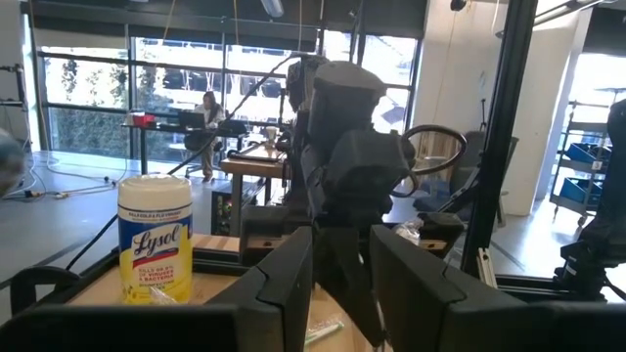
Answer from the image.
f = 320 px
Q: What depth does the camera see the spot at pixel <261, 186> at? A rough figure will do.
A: 287 cm
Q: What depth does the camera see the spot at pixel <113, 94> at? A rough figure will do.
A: 449 cm
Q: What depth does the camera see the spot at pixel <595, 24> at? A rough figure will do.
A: 398 cm
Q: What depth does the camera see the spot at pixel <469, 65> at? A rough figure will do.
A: 433 cm
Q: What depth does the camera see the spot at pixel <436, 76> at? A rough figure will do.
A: 440 cm
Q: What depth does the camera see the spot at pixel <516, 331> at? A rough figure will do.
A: 4 cm
